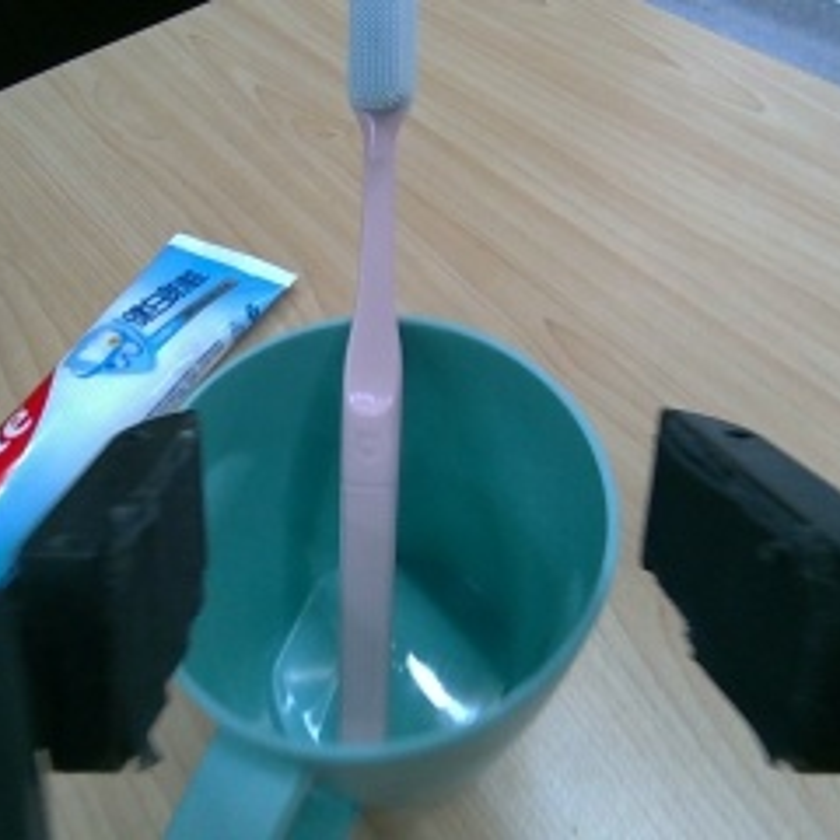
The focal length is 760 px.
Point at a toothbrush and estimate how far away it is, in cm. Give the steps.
Pixel: (376, 393)
Opposite edges: (346, 370), (402, 371)
Size in pixels = sqrt((402 - 346)^2 + (371 - 370)^2) = 56 px
Physical size: about 1.1 cm
Depth = focal length * physical size / size in pixels = 760 * 1.1 / 56 = 14.9 cm
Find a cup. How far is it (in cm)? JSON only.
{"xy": [505, 533], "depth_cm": 18.9}
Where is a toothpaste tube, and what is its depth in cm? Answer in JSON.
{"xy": [201, 292], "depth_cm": 29.4}
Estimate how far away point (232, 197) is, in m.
0.349
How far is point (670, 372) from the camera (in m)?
0.271
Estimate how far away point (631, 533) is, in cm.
23.6
